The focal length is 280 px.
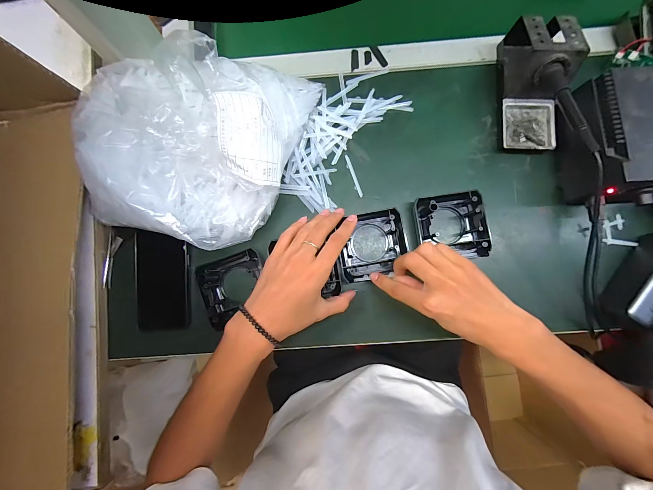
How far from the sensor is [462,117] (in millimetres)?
407

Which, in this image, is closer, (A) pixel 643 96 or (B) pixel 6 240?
(A) pixel 643 96

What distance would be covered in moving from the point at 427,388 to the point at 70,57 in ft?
2.586

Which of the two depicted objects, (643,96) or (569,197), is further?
(569,197)

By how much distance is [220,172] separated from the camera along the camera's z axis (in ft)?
1.011

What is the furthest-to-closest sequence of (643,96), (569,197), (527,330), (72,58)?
(72,58), (569,197), (643,96), (527,330)

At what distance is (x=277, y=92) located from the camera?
0.348 m

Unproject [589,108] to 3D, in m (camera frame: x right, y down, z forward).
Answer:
(0.320, -0.166, 0.341)

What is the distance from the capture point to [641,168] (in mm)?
306

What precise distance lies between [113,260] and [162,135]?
24.5 centimetres

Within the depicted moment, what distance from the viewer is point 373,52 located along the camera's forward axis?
1.393ft

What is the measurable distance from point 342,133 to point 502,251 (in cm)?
28.2

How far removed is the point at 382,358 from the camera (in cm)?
52.8

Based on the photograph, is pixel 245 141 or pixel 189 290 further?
pixel 189 290

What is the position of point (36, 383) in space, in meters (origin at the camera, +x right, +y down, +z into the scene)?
(-0.447, 0.213, 0.431)

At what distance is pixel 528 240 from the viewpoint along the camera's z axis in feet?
1.281

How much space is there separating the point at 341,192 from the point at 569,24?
349 millimetres

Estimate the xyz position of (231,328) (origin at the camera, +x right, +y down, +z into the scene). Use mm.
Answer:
(-102, 90, 301)

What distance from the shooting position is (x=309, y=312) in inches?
12.46

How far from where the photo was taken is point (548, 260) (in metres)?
0.387

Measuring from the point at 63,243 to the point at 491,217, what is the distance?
684mm

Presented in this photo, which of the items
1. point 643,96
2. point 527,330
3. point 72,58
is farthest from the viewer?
point 72,58

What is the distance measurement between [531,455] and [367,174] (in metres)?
1.197
